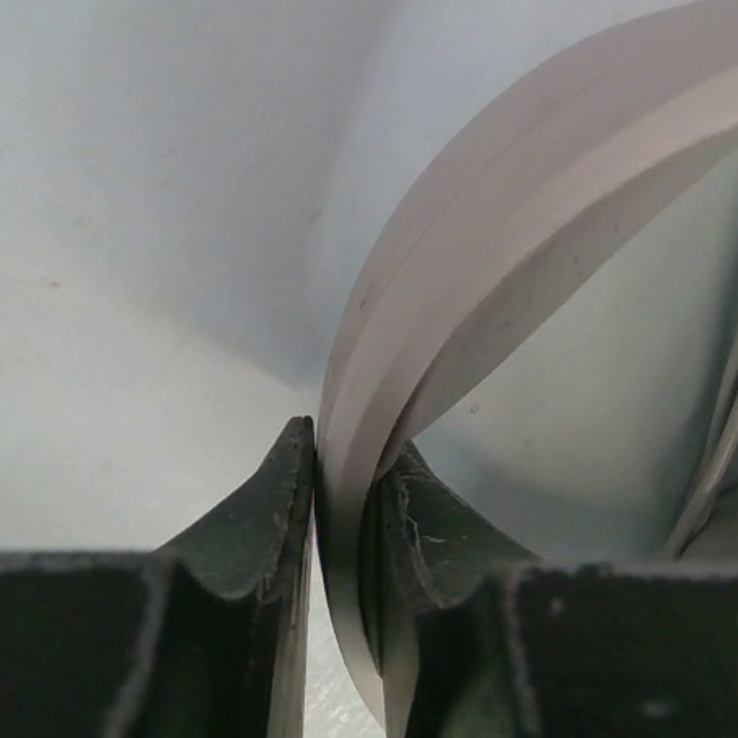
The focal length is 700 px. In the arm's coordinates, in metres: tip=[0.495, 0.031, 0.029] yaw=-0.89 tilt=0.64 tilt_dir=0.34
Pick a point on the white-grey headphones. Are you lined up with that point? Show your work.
White-grey headphones: at (657, 101)
Spot straight below the gripper: (332, 408)
Offset right in the image ≈ 0.026 m
Offset up in the image ≈ 0.064 m
Image right, in the arm's axes = (cos(yaw), sin(yaw)) = (cos(-0.89), sin(-0.89)) = (0.629, -0.777)
Image up, in the arm's axes = (-sin(yaw), cos(yaw)) = (0.777, 0.629)
Move = offset right · image right + offset up · image up = 0.026 · (0.629, -0.777) + 0.064 · (0.777, 0.629) = (0.066, 0.020) m
Target = tip + move = (0.495, 0.031) + (0.066, 0.020) = (0.561, 0.051) m
Distance to move = √(0.066² + 0.020²) = 0.069 m
Lined up (within 0.02 m)? 0.069 ≥ 0.02, so no
